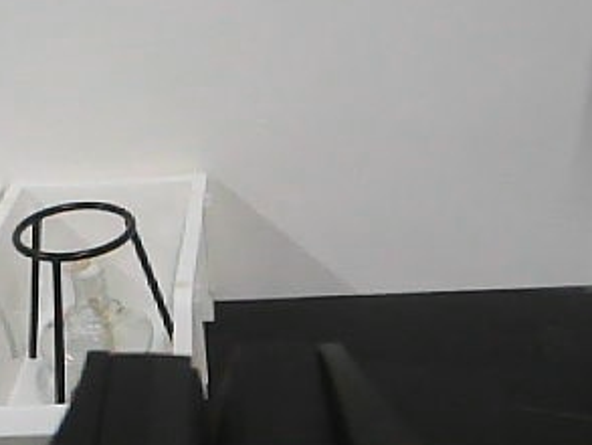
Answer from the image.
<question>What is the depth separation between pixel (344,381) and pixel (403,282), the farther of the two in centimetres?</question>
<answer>71.4cm</answer>
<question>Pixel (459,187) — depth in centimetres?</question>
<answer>78.8cm</answer>
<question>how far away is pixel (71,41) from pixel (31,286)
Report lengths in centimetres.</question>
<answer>18.2cm</answer>
